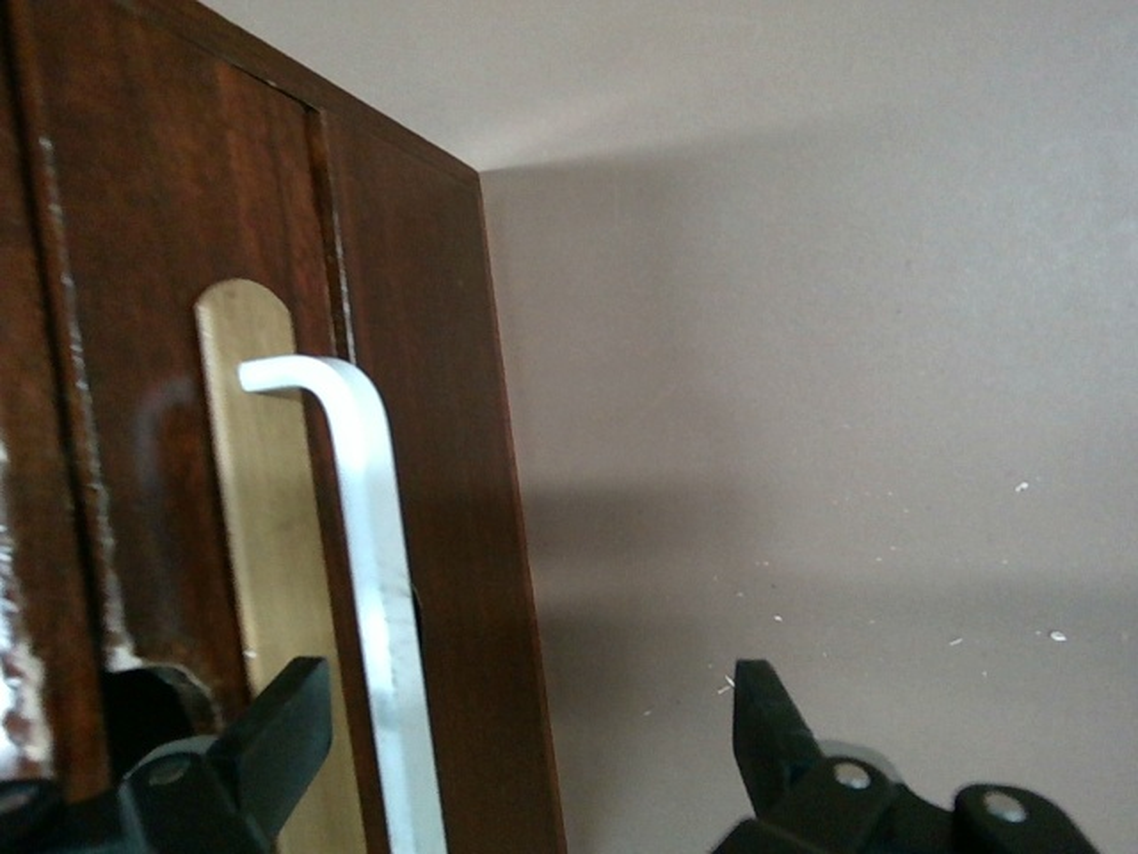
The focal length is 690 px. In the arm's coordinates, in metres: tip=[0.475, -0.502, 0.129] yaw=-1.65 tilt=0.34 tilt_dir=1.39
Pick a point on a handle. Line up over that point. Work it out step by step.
Handle: pixel (342, 386)
Where the gripper would land: (659, 563)
Gap right in the picture ≈ -0.038 m
Gap up in the picture ≈ 0.074 m
Picture right, in the arm's axes = (cos(yaw), sin(yaw)) = (cos(-1.65), sin(-1.65)) = (-0.079, -0.997)
Picture up, in the arm's axes = (-sin(yaw), cos(yaw)) = (0.997, -0.079)
Move = gap right · picture right + gap up · picture up = -0.038 · (-0.079, -0.997) + 0.074 · (0.997, -0.079) = (0.077, 0.032) m
New position = tip + move = (0.475, -0.502) + (0.077, 0.032) = (0.552, -0.470) m
Distance to move = √(0.077² + 0.032²) = 0.083 m
Lined up before moving (within 0.02 m)? 0.083 ≥ 0.02, so no
